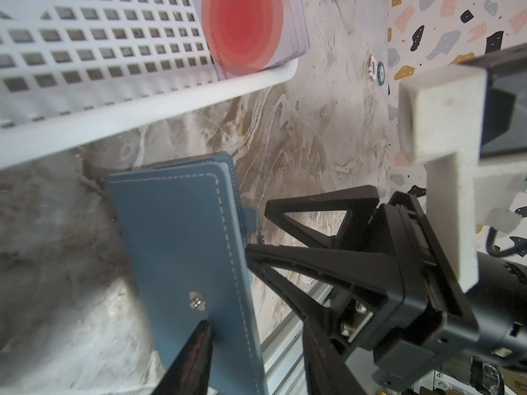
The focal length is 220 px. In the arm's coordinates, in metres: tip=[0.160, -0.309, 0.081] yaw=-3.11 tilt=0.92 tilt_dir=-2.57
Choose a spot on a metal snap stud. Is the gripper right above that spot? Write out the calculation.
Metal snap stud: pixel (196, 300)
Going straight down, the gripper lands at: (255, 336)
Error right in the picture ≈ -0.016 m
Error up in the picture ≈ 0.013 m
Picture right, in the arm's axes = (cos(yaw), sin(yaw)) = (cos(-3.11), sin(-3.11)) = (-1.000, -0.032)
Picture up, in the arm's axes = (-sin(yaw), cos(yaw)) = (0.032, -1.000)
Move = error right · picture right + error up · picture up = -0.016 · (-1.000, -0.032) + 0.013 · (0.032, -1.000) = (0.016, -0.012) m
Goal = tip + move = (0.160, -0.309) + (0.016, -0.012) = (0.176, -0.321) m
Distance to move = √(0.016² + (-0.012)²) = 0.02000 m
Lined up (within 0.02 m)? 0.02000 ≥ 0.02, so no
